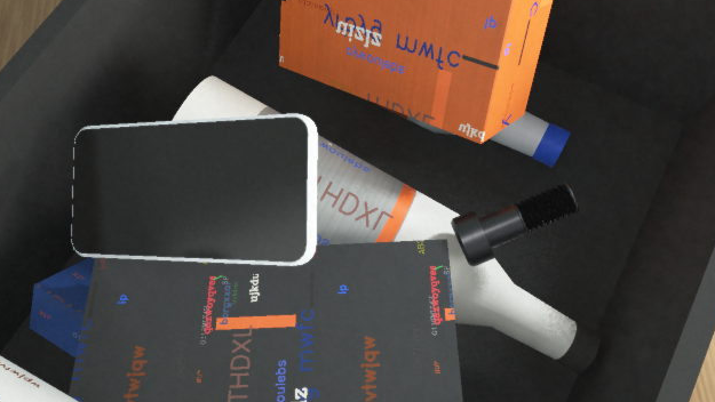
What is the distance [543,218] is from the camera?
37.6 centimetres

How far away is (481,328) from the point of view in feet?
1.58

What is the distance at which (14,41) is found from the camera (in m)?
0.58

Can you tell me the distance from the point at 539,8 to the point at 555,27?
151 mm

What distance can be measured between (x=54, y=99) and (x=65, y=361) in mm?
196

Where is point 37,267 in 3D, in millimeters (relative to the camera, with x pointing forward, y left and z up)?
(474, 231, -48)

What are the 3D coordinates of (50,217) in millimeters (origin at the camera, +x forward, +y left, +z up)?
(460, 215, -12)

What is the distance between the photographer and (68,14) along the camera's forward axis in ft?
1.27

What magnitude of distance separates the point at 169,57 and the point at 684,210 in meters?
0.38

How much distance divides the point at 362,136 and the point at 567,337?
0.742 ft

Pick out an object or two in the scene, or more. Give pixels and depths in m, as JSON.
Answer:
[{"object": "bolt", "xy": [510, 222], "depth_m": 0.373}, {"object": "box", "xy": [414, 23], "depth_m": 0.384}, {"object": "phone", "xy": [198, 190], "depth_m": 0.353}]

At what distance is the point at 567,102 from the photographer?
547 mm

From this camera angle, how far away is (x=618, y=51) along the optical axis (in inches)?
19.84

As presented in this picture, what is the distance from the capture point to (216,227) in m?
0.35

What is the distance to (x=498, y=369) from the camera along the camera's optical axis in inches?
18.58
